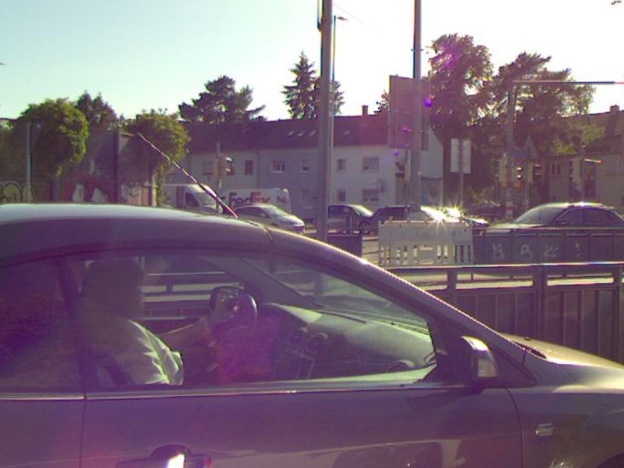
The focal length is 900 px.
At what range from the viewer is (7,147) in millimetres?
24251

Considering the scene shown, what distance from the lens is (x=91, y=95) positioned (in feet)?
125

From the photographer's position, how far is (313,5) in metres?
5.08

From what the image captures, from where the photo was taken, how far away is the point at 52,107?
2463 cm

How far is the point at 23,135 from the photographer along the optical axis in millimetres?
21163

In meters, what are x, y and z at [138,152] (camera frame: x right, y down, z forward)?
(-5.66, -2.60, 29.75)

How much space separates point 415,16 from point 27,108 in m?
16.1

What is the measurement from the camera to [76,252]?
2350 millimetres

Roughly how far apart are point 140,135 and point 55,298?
90.3 feet

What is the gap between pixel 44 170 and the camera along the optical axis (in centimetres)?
2497

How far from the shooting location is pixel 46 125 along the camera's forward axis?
24.5m

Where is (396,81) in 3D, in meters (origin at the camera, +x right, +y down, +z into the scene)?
(3.34, -5.75, 34.74)

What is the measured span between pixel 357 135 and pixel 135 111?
1982 inches

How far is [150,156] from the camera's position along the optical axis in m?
30.6

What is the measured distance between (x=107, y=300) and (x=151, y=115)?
90.4 feet

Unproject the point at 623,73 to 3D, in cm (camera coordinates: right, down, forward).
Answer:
(1296, -643, 3652)
